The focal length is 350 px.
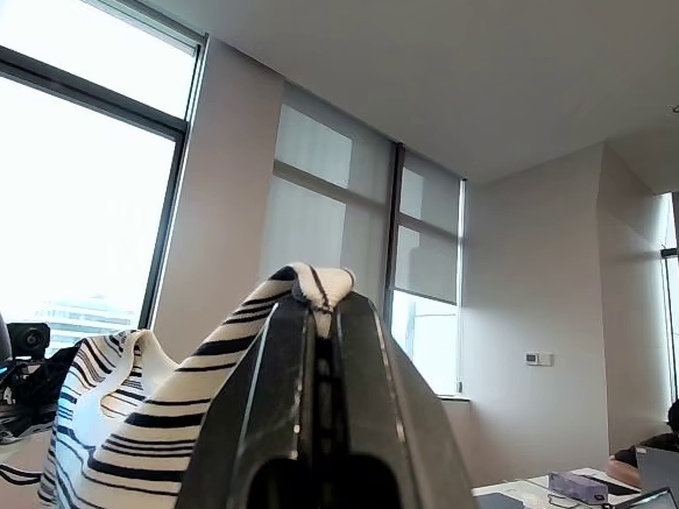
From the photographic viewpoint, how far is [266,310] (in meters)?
0.097

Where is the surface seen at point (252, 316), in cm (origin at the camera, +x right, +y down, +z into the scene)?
(-2.5, 1.7, 9.8)

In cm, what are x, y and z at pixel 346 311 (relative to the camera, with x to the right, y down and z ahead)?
(0.2, 1.3, 7.8)

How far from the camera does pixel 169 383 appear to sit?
10.0 centimetres

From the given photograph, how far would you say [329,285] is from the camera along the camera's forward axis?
8.6 centimetres

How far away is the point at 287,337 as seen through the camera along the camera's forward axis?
69 millimetres

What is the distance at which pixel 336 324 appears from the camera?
0.244 feet

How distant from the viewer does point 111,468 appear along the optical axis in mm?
101

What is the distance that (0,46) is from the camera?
1.363 meters

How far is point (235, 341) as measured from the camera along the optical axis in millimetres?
98

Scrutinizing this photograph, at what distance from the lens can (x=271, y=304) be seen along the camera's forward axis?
96mm

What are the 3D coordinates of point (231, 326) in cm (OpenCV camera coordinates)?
(-3.1, 2.1, 9.9)
